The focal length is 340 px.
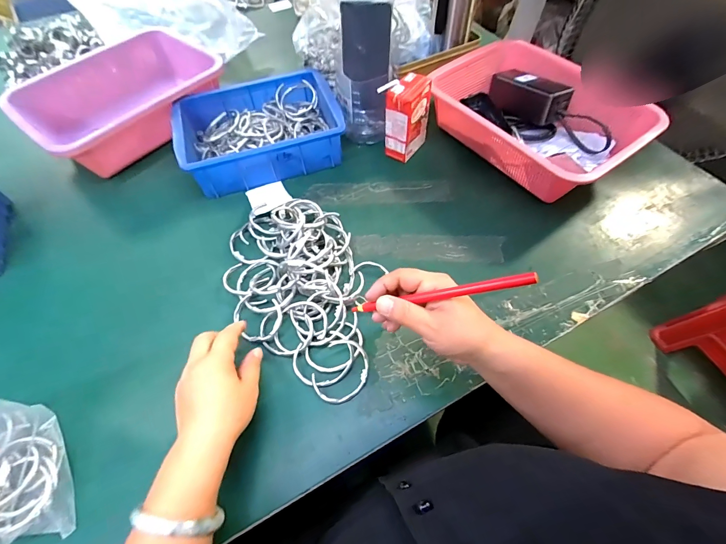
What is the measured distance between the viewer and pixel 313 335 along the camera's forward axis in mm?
394

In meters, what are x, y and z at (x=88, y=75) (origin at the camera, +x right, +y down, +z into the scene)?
(-0.502, -0.359, 0.614)

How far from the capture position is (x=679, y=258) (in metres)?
0.443

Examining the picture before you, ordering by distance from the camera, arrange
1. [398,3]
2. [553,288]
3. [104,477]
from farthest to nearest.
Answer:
[398,3] → [553,288] → [104,477]

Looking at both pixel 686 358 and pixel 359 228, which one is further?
pixel 686 358

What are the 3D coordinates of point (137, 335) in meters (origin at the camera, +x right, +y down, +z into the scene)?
(-0.278, 0.078, 0.414)

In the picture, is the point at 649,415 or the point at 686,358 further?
the point at 686,358

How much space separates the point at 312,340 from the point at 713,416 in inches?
55.38

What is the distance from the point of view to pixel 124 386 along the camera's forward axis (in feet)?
1.245

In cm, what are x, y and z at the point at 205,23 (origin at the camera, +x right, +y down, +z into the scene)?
(-34.9, -54.8, 74.3)

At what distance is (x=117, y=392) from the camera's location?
0.375 m

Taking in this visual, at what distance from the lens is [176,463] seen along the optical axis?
27.7cm

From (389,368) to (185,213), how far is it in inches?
14.94

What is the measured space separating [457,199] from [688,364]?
1.164m

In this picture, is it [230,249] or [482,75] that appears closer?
[230,249]

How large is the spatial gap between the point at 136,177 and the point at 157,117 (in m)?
0.104

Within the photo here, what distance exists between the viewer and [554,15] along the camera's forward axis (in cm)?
152.4

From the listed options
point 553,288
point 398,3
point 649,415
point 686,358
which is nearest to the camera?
point 649,415

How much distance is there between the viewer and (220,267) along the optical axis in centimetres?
45.5

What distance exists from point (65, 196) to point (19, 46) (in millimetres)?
386

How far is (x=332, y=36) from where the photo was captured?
0.587 metres

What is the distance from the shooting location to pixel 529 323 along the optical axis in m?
0.403

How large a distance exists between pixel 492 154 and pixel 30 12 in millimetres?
2673
